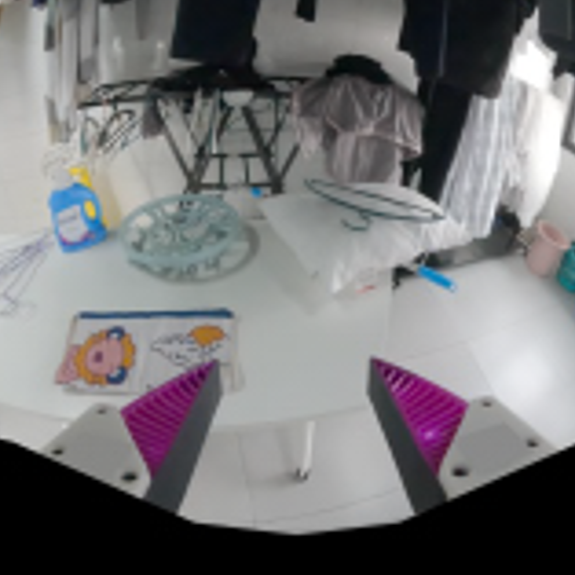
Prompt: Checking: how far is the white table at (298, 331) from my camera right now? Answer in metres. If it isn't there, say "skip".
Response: Approximately 0.64 m

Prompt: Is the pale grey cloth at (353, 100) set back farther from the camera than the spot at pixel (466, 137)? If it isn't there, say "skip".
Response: Nope

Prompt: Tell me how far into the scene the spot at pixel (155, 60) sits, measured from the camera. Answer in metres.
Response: Approximately 1.29 m

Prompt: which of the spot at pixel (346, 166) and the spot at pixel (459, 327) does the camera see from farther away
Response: The spot at pixel (459, 327)

